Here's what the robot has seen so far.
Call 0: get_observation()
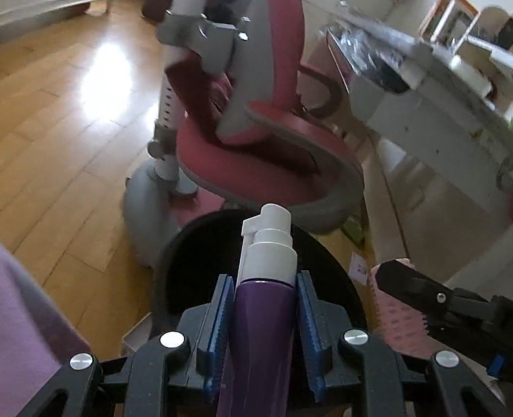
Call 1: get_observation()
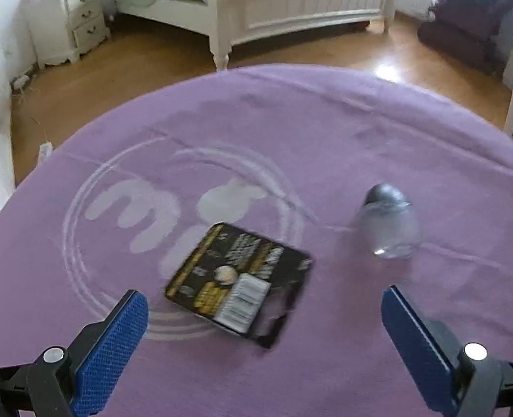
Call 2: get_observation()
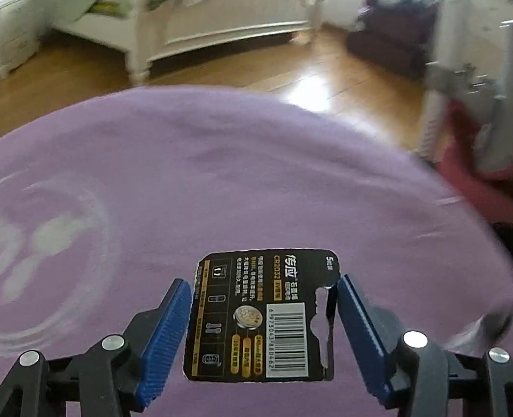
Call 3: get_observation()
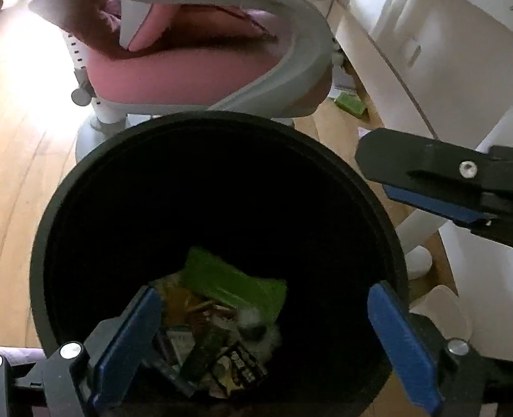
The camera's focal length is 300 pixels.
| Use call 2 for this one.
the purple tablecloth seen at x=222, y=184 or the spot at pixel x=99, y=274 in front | the spot at pixel x=99, y=274 |
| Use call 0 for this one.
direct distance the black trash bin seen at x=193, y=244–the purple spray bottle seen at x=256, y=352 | 11.4 inches |
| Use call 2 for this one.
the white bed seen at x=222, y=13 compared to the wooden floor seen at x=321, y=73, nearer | the white bed |
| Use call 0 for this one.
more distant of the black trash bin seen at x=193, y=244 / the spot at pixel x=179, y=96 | the spot at pixel x=179, y=96 |
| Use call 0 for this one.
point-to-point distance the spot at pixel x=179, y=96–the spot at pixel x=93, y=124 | 30.1 inches |
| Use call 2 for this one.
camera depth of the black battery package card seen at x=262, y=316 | 4.4 inches |
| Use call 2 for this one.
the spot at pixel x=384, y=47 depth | 90.5 inches |
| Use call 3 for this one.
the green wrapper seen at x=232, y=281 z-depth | 17.2 inches |
